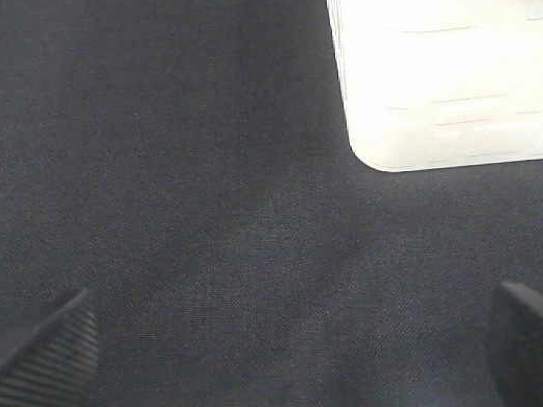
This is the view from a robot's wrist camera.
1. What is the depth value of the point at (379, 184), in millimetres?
393 mm
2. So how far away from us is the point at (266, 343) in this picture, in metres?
0.336 m
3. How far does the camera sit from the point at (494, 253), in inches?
13.9 in
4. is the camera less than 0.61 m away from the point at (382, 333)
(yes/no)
Yes
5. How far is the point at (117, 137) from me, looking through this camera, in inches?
17.4 in
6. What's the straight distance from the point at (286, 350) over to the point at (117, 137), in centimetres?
23.0 cm
